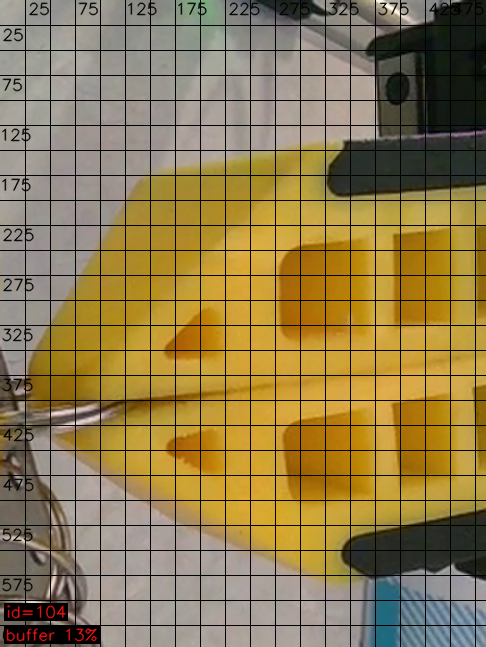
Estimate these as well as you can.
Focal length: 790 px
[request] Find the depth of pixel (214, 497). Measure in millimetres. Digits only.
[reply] 85
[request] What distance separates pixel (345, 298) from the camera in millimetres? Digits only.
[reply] 88
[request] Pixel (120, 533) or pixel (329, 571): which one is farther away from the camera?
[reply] pixel (120, 533)
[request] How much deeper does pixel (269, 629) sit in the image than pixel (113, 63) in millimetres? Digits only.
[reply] 124
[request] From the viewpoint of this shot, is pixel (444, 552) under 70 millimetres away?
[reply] No.
